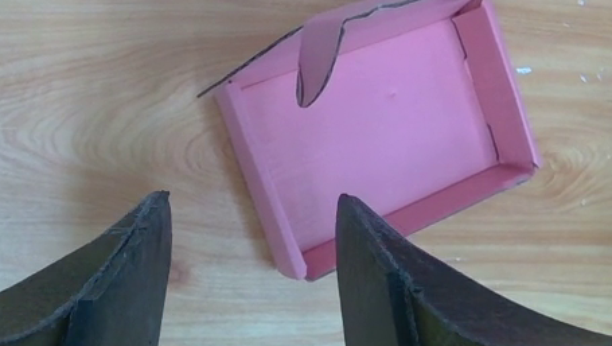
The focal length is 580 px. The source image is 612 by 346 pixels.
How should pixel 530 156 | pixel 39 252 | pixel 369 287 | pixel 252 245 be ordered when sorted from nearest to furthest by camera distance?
pixel 369 287 < pixel 39 252 < pixel 252 245 < pixel 530 156

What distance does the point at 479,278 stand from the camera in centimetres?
28.9

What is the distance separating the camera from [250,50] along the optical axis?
0.808 feet

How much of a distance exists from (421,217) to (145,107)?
0.128 meters

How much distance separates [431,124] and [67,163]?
163 mm

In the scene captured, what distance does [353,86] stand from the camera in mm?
264

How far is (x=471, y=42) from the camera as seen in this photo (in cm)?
27.9

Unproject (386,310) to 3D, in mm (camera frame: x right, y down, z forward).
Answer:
(12, 21, 93)

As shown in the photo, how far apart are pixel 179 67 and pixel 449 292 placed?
0.174 meters

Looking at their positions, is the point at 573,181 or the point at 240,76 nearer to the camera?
the point at 240,76

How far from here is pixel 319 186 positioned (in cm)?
25.8

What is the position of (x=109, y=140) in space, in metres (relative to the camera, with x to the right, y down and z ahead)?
(-0.078, -0.013, 0.225)

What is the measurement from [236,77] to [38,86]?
7.7cm

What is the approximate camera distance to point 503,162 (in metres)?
0.287

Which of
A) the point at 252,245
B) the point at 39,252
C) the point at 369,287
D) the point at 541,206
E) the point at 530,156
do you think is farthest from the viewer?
the point at 541,206

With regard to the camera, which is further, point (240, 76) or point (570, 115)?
point (570, 115)

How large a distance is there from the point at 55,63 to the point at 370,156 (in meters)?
0.140

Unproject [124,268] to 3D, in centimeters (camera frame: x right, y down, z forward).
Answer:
(-3.0, 1.6, 9.4)

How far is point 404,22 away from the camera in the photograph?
0.799 ft

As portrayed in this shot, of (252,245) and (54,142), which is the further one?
(252,245)

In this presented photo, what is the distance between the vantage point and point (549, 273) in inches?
11.98

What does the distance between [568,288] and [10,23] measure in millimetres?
288

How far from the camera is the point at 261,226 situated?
0.814 feet
